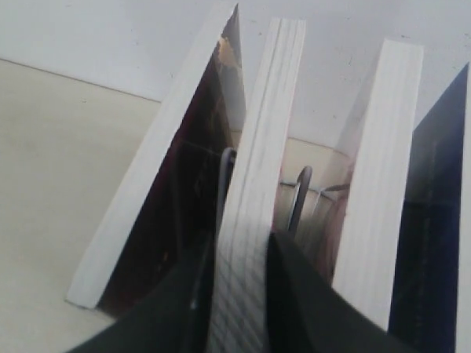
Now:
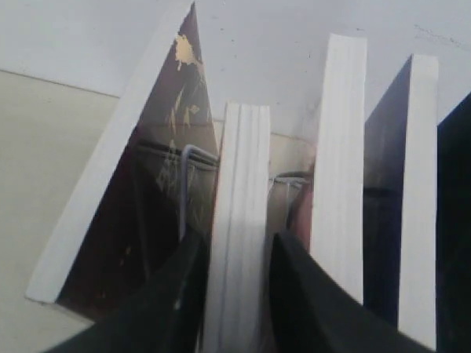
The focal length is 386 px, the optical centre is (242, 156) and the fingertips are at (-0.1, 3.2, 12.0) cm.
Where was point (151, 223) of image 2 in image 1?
[186, 230]
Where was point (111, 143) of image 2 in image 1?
[152, 146]
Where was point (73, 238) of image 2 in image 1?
[114, 242]
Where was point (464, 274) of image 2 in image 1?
out of view
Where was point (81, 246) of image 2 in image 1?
[122, 251]
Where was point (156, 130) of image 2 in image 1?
[197, 134]
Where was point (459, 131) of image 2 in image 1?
out of view
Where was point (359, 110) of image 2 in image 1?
[409, 119]
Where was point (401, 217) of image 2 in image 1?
[458, 232]
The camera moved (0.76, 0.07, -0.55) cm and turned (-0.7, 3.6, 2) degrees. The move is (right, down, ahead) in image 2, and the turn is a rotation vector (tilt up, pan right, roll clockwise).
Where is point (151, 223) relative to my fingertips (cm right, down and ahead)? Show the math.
Match in image 1: (186, 230)
Lens distortion: small
Corrected for the turn = (186, 230) rotated by (0.7, -3.6, -2) degrees = (164, 228)
Parallax in x = 164 - 151 = 13 px
Pixels from centre = 164 - 242 = -78 px
Depth = (focal length * move right - pixels from centre * move ahead) / parallax = (386 * 0.76 - (-78) * (-0.55)) / 13 = (293.36 - 42.9) / 13 = 250.46 / 13 = 19.3 cm
Right of the camera = (x - centre x) * depth / focal length = (151 - 242) * 19.3 / 386 = -4.5 cm
Down from the camera = (y - centre y) * depth / focal length = (223 - 156) * 19.3 / 386 = 3.4 cm
Offset = (right, down, depth) - fingertips = (-4.5, 3.4, 19.3) - (-0.1, 3.2, 12.0) = (-4.4, 0.2, 7.3) cm
Is that point where the fingertips would close? no
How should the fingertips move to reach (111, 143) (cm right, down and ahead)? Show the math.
Match in image 1: (152, 146)
Lens distortion: small
Corrected for the turn = (152, 146) rotated by (0.7, -3.6, -2) degrees = (126, 145)
Parallax in x = 126 - 111 = 15 px
Pixels from centre = 126 - 242 = -116 px
Depth = (focal length * move right - pixels from centre * move ahead) / parallax = (386 * 0.76 - (-116) * (-0.55)) / 15 = (293.36 - 63.8) / 15 = 229.56 / 15 = 15.3 cm
Right of the camera = (x - centre x) * depth / focal length = (111 - 242) * 15.3 / 386 = -5.2 cm
Down from the camera = (y - centre y) * depth / focal length = (143 - 156) * 15.3 / 386 = -0.5 cm
Offset = (right, down, depth) - fingertips = (-5.2, -0.5, 15.3) - (-0.1, 3.2, 12.0) = (-5.1, -3.7, 3.3) cm
Is that point where the fingertips would close? no
